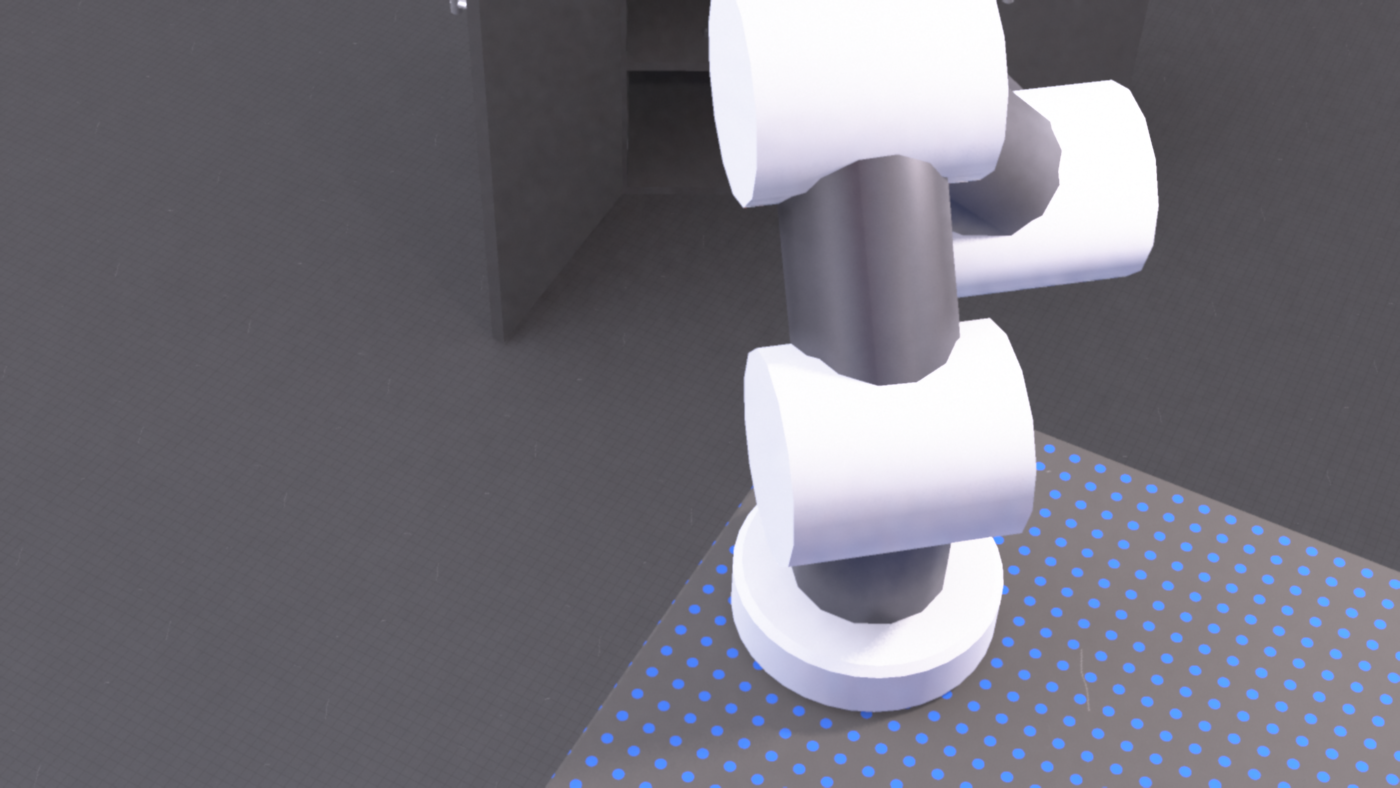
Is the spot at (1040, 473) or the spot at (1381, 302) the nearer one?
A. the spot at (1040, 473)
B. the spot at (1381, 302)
A
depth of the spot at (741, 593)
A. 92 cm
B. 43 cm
A
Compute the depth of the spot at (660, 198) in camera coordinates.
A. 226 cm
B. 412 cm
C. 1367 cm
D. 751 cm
A
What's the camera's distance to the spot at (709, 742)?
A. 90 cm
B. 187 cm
A
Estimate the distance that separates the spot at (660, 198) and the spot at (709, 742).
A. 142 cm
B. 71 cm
A
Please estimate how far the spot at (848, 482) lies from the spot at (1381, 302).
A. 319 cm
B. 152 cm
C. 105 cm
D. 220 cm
B
